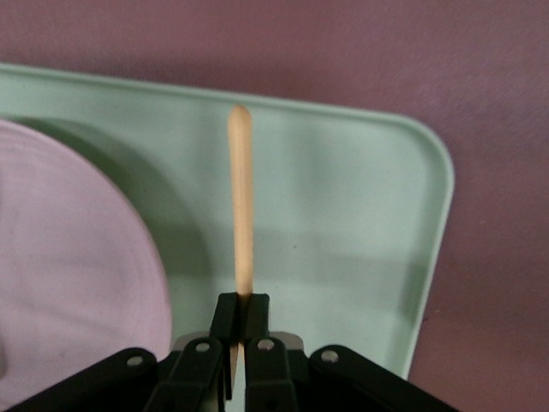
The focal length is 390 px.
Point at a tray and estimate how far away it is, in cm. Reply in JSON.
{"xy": [354, 185], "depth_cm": 19.9}
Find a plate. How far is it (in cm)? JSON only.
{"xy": [62, 284], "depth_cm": 22.6}
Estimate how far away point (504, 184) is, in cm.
19.4
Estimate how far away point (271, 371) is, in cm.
10.4
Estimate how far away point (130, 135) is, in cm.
20.6
